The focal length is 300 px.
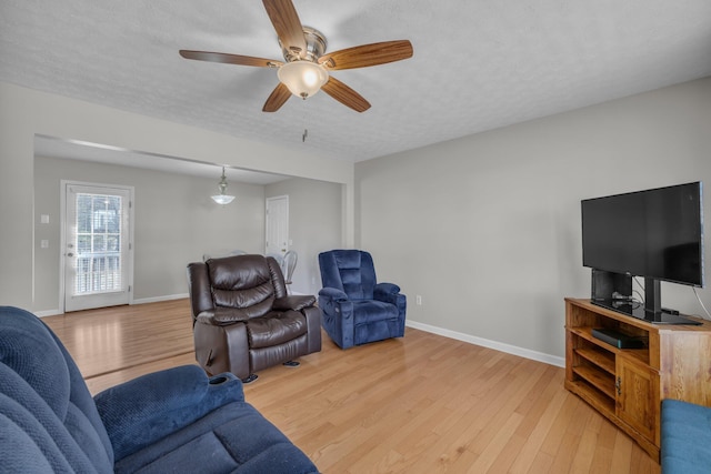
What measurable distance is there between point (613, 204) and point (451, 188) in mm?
1665

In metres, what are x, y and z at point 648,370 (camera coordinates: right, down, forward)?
(1.70, 0.78, 1.75)

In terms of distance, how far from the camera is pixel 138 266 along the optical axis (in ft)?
17.9

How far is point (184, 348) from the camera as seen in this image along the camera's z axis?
3385mm

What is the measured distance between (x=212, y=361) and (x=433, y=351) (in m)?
2.19

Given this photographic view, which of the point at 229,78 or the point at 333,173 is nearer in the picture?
the point at 229,78

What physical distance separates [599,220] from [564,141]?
93cm

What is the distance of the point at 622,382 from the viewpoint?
1.92m

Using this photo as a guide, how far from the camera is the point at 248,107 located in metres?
2.73

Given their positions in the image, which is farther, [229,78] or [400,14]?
[229,78]

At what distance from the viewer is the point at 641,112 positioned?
248 centimetres

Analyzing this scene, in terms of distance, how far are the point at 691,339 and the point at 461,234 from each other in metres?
2.08

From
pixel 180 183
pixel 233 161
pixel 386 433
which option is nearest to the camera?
pixel 386 433

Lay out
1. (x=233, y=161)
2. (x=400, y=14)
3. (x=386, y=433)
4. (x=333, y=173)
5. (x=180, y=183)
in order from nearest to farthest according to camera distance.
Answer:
1. (x=400, y=14)
2. (x=386, y=433)
3. (x=233, y=161)
4. (x=333, y=173)
5. (x=180, y=183)

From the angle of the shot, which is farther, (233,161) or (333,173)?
(333,173)

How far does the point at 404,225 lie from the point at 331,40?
2.70m

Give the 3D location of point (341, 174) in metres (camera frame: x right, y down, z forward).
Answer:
(-0.21, -0.95, 4.62)

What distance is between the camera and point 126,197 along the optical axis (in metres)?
5.32

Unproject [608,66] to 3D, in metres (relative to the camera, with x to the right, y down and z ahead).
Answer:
(1.74, -1.18, 2.08)

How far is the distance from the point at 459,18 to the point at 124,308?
6.21 metres

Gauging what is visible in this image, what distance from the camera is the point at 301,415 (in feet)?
6.96

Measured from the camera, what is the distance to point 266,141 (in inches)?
144

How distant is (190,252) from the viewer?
20.0ft
